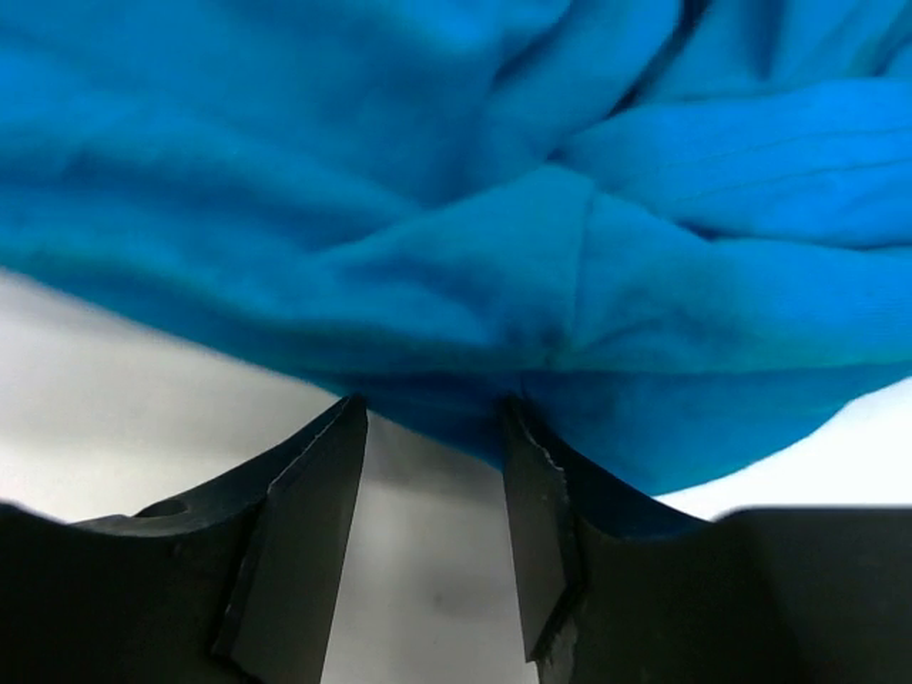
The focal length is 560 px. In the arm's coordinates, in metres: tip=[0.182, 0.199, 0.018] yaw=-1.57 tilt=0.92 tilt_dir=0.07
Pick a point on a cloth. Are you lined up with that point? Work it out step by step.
Cloth: at (624, 214)
Going straight down, the gripper lands at: (432, 412)
Offset right in the picture ≈ 0.047 m
Offset up in the picture ≈ 0.047 m
Picture right, in the arm's axes = (cos(yaw), sin(yaw)) = (cos(-1.57), sin(-1.57)) = (0.001, -1.000)
Picture up, in the arm's axes = (-sin(yaw), cos(yaw)) = (1.000, 0.001)
Move = offset right · picture right + offset up · picture up = 0.047 · (0.001, -1.000) + 0.047 · (1.000, 0.001) = (0.047, -0.047) m
Goal = tip + move = (0.182, 0.199) + (0.047, -0.047) = (0.229, 0.152) m
Distance to move = √(0.047² + (-0.047)²) = 0.066 m
Lined up (within 0.02 m)? 0.066 ≥ 0.02, so no
